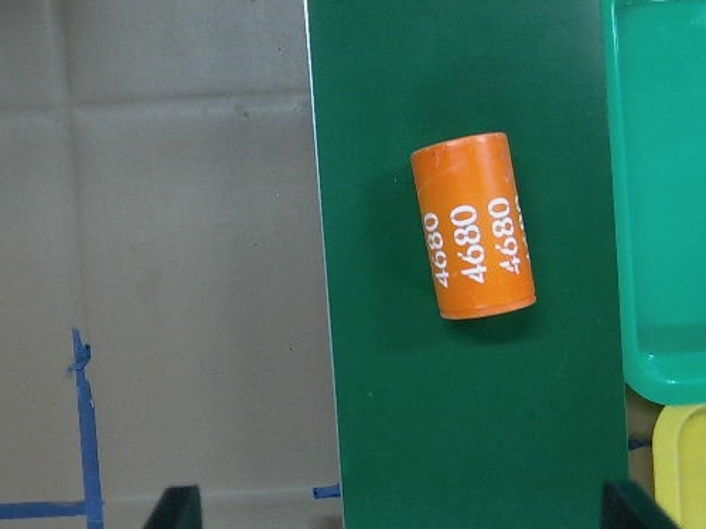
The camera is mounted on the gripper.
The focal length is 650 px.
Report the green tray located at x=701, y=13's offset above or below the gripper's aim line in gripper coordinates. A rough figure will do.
up 0.19 m
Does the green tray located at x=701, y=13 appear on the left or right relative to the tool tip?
right
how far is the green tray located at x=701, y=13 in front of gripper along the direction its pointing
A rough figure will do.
0.25 m
